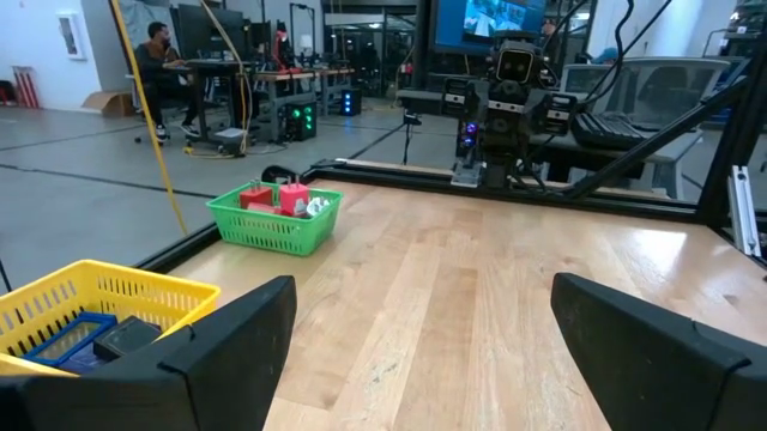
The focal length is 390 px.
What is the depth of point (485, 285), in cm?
45.7
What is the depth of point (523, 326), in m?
0.390
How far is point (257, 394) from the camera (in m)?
0.082
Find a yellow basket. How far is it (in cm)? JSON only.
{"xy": [94, 286], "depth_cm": 35.7}
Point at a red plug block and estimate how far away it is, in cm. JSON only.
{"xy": [294, 192], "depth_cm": 52.9}
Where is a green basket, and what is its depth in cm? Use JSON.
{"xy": [257, 229], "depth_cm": 50.0}
